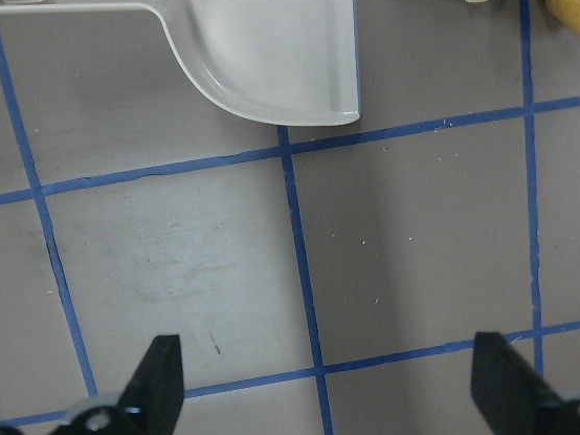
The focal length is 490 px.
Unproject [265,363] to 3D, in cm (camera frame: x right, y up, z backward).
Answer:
(-2.6, -15.3, -51.5)

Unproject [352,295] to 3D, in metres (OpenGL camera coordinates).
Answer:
(0.064, -0.080, -0.503)

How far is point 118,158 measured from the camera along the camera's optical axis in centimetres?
46.0

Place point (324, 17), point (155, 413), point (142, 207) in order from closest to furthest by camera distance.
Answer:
1. point (155, 413)
2. point (324, 17)
3. point (142, 207)

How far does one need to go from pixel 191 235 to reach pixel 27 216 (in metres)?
0.155

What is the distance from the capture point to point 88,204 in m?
0.468

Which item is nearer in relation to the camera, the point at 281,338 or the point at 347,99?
the point at 347,99

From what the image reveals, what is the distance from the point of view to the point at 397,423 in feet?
1.772

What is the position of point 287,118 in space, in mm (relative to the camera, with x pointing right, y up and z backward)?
(-2, 92, -457)

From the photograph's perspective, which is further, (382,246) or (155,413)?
(382,246)

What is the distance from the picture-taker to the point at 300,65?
1.470ft

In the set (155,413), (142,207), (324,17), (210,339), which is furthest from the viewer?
(210,339)

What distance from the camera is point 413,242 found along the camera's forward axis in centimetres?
49.5

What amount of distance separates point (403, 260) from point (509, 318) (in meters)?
0.136

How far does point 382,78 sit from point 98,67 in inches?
10.20

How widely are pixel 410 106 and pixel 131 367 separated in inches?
15.13

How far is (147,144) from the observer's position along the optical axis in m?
0.459

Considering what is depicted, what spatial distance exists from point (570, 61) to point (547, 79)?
2.7cm

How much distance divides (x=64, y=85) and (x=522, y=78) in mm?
427

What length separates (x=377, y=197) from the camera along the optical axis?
48.2cm

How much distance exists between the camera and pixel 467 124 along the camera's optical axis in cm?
47.1

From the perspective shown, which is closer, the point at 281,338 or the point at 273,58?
the point at 273,58

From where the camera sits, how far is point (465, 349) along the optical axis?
52.5cm
